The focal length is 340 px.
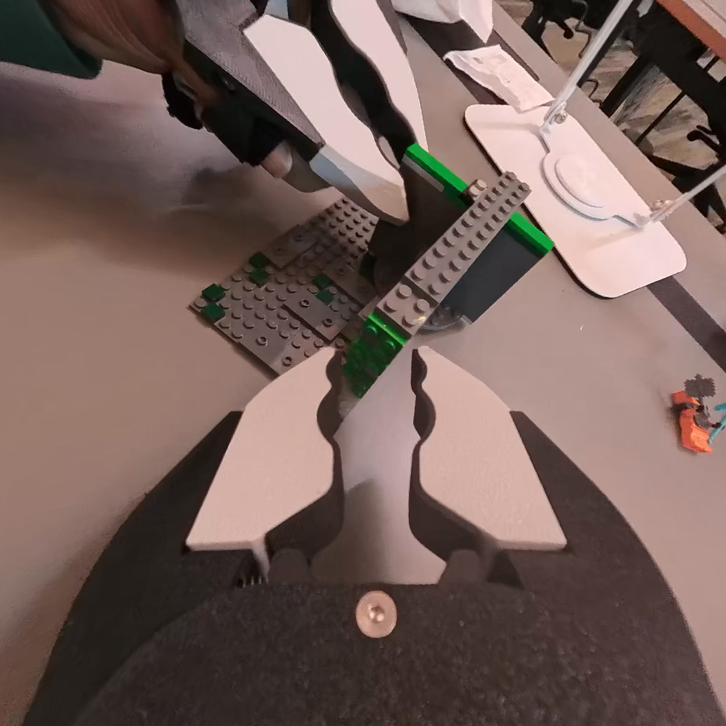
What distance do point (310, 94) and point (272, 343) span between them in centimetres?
10.5

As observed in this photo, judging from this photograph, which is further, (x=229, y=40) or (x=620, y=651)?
(x=229, y=40)

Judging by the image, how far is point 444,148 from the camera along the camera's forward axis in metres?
0.298

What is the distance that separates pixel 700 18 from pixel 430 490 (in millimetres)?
1682

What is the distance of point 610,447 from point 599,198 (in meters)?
0.240

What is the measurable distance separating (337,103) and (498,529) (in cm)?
16.1

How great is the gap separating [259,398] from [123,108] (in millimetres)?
238

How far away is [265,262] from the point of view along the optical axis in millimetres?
198

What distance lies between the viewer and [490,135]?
319mm

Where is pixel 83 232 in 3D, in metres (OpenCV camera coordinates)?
(-0.140, -0.065, 0.182)

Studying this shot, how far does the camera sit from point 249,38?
123 millimetres

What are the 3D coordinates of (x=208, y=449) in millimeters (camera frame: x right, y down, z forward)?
(-37, 21, 83)

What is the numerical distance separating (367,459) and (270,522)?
0.107 meters

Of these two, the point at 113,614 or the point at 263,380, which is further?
the point at 263,380

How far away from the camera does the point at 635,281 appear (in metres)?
0.287

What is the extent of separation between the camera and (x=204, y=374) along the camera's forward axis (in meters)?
0.166

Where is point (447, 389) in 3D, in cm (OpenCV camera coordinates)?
(2.6, 0.8, 10.1)

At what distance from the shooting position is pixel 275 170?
15.9 centimetres

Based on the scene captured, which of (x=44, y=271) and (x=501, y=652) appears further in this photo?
(x=44, y=271)

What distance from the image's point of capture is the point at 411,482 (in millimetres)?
75

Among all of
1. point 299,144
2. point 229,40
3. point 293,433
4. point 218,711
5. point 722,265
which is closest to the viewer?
point 218,711

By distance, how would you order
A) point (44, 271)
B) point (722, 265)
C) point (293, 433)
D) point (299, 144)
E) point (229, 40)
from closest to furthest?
1. point (293, 433)
2. point (229, 40)
3. point (299, 144)
4. point (44, 271)
5. point (722, 265)

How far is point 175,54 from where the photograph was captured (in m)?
0.146
